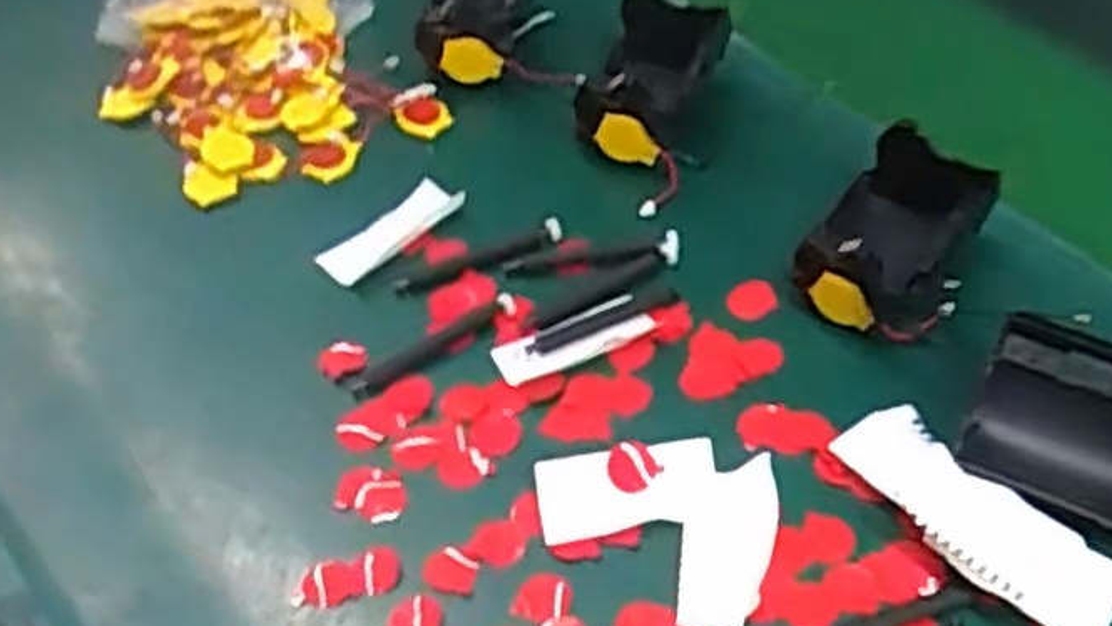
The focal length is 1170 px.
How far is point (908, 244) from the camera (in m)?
0.396
